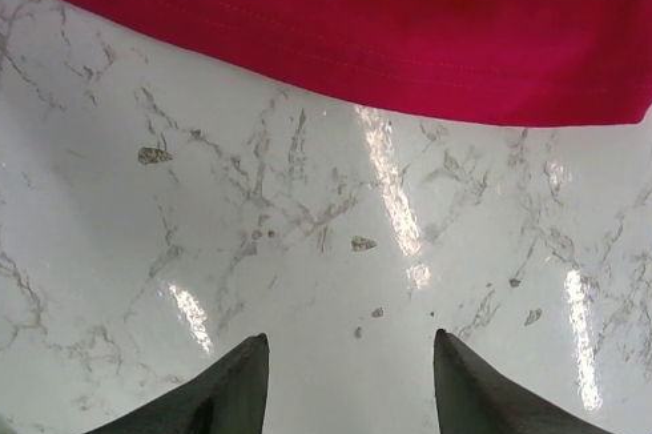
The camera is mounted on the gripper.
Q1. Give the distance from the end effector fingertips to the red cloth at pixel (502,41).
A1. 123 mm.

